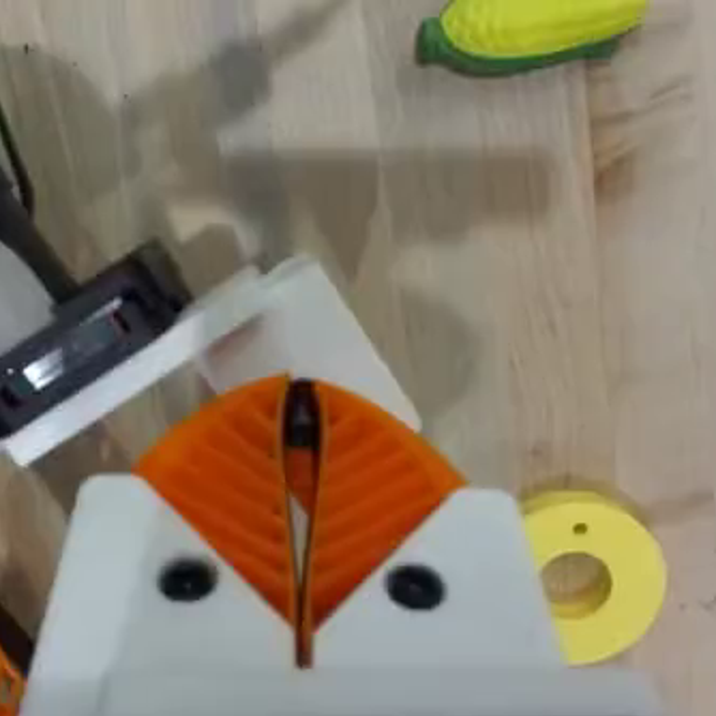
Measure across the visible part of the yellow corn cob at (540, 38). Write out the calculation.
Real span ≈ 8.2 cm
Edge pixels: (416, 38), (620, 38)
Apparent span = 620 − 416 = 204 px
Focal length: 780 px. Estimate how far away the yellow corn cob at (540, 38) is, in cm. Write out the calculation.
Distance = focal length × real span / apparent span = 780 × 8.2 / 204 = 31.4 cm
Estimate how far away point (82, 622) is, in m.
0.124
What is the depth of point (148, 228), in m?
0.362
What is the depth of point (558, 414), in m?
0.378
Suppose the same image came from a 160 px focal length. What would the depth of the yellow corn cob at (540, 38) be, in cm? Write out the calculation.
Distance = focal length × real span / apparent span = 160 × 8.2 / 204 = 6.4 cm
